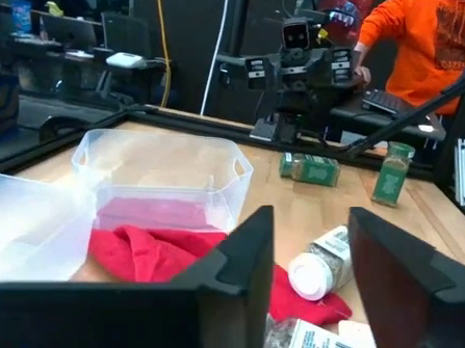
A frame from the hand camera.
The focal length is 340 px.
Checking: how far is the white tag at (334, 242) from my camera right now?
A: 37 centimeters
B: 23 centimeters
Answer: A: 37 centimeters
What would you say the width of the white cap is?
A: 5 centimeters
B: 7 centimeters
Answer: A: 5 centimeters
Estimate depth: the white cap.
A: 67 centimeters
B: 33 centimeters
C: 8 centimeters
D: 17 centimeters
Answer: B: 33 centimeters
